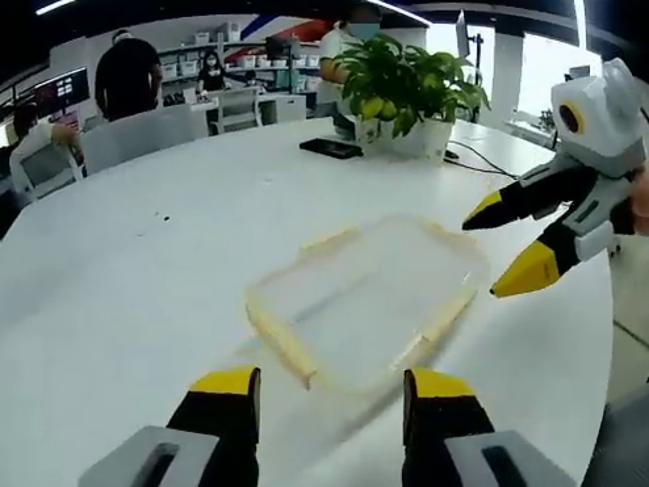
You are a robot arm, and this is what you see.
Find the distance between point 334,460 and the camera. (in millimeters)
~136 mm

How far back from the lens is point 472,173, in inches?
~23.3 in

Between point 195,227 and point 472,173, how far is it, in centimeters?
~60.6 cm

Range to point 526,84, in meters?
~3.488 m

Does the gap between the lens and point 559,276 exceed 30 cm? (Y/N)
N

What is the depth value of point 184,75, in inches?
~157.0 in

